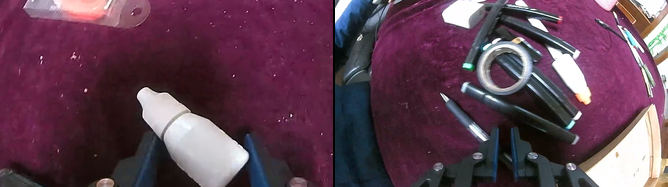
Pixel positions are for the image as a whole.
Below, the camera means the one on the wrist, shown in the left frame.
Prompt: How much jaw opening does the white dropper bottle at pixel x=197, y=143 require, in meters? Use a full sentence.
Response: Width-wise, the white dropper bottle at pixel x=197, y=143 comes in at 0.023 m.

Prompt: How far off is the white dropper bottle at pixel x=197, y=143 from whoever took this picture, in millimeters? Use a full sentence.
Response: Along the camera's viewing axis, the white dropper bottle at pixel x=197, y=143 is 99 mm out.

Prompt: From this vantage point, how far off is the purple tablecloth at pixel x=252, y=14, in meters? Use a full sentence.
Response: From the lens, the purple tablecloth at pixel x=252, y=14 is about 0.154 m away.

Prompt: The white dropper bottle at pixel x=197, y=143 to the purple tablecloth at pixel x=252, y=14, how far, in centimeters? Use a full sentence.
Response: Taking depth into account, the white dropper bottle at pixel x=197, y=143 and the purple tablecloth at pixel x=252, y=14 are 9.5 cm apart.

